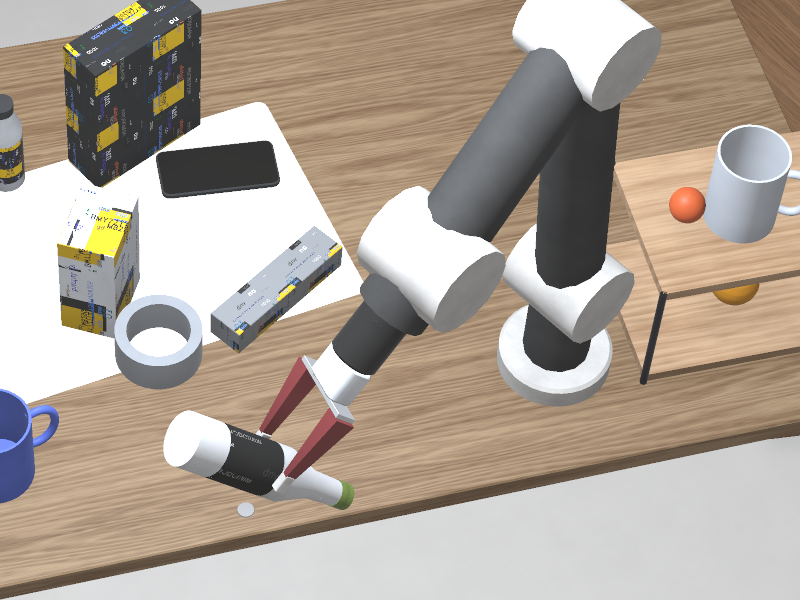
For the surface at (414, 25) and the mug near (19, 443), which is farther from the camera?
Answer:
surface at (414, 25)
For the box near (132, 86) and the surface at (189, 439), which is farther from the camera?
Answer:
box near (132, 86)
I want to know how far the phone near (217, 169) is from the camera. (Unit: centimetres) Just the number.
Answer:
357
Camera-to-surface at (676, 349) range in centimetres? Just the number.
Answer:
344
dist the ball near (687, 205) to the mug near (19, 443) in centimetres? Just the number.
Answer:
81
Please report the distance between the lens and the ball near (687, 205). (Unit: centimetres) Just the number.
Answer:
332
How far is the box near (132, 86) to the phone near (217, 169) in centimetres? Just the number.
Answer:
18
